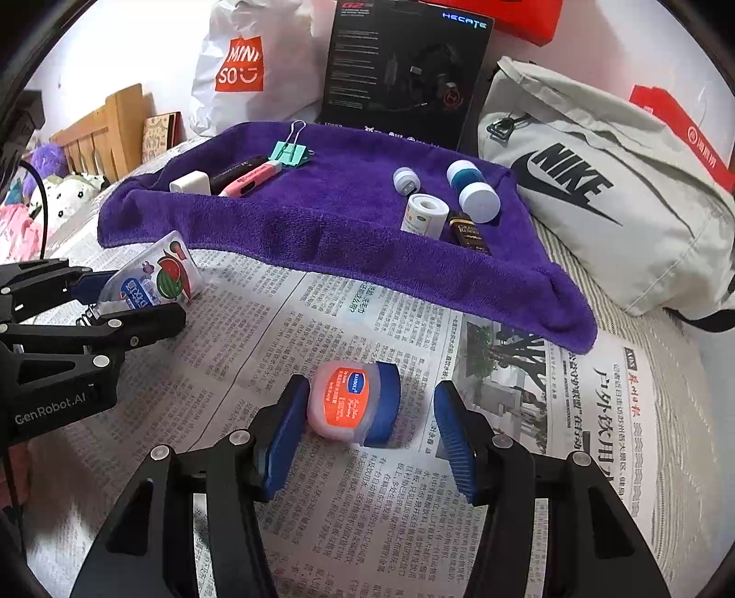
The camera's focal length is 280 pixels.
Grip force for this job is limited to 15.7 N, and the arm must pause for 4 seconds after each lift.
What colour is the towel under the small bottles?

The towel is purple.

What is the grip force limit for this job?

The grip force limit is 15.7 N.

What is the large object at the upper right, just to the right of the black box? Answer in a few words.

A white Nike bag

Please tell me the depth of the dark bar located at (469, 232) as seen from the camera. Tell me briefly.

201 mm, roughly.

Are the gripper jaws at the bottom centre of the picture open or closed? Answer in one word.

Open

